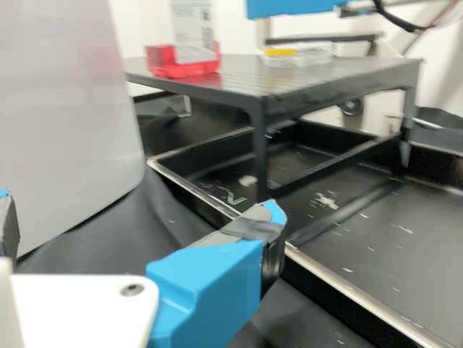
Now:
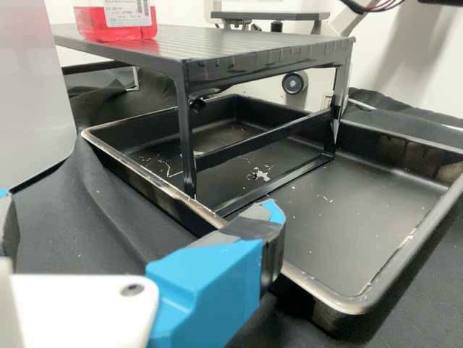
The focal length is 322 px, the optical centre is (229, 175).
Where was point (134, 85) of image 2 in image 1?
[186, 112]
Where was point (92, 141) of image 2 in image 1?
[160, 169]
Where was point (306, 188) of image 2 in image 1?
[378, 216]
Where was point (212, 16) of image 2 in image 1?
[266, 43]
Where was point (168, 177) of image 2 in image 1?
[234, 205]
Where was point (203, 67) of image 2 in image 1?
[281, 101]
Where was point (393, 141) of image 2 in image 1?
out of view
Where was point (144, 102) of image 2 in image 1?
[198, 128]
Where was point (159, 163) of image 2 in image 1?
[221, 190]
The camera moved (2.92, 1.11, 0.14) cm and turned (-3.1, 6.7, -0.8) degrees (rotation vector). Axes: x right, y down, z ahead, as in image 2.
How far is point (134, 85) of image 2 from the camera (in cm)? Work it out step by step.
Match in image 1: (186, 112)
Lens distortion: small
Without the rotation = (186, 112) rotated by (3.1, -6.7, 0.8) degrees = (147, 91)
Shift in x = 147 − 134 = 13 px
Pixels from centre = 147 − 229 = -82 px
Depth = (focal length × move right − pixels from centre × move ahead) / shift = (322 × 2.92 − (-82) × 0.14) / 13 = (940.24 − (-11.48)) / 13 = 951.72 / 13 = 73.2 cm
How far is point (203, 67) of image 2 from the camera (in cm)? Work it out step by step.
Match in image 1: (281, 101)
Lens distortion: small
Without the rotation = (281, 101) rotated by (3.1, -6.7, 0.8) degrees = (245, 84)
Shift in x = 245 − 203 = 42 px
Pixels from centre = 245 − 229 = 16 px
Depth = (focal length × move right − pixels from centre × move ahead) / shift = (322 × 2.92 − 16 × 0.14) / 42 = (940.24 − 2.24) / 42 = 938 / 42 = 22.3 cm
